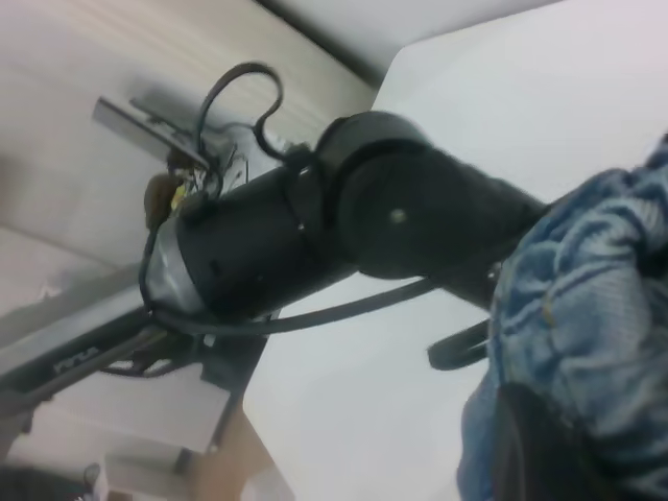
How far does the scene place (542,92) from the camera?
616 millimetres

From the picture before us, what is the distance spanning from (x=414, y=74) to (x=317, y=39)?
0.246 metres

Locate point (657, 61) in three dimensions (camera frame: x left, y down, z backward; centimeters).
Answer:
(-26.0, -15.4, -50.5)

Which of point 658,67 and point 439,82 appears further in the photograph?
point 439,82

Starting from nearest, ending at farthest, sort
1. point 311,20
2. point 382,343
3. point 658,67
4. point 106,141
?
point 658,67
point 382,343
point 311,20
point 106,141

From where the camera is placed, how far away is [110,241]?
3081mm

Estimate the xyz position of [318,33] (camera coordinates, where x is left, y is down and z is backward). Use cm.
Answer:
(1.5, -35.9, -102.9)

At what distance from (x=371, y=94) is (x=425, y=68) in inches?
8.87

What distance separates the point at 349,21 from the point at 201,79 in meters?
0.235

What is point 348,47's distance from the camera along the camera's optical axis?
1.033 metres

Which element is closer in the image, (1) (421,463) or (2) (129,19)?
(1) (421,463)

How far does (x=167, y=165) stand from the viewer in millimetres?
2814

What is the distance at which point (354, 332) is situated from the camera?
0.756 m

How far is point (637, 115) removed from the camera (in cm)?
50.3

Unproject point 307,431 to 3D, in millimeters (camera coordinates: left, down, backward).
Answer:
(25, 212, -768)

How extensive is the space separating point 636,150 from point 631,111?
38 millimetres

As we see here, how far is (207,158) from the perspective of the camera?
2.425m

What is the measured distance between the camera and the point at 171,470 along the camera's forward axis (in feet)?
11.696

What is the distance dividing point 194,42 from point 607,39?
0.571m

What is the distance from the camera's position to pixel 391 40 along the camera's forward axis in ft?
3.083

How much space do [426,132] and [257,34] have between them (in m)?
0.325

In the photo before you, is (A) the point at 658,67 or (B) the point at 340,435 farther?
(B) the point at 340,435

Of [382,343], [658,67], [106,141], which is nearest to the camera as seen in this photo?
[658,67]
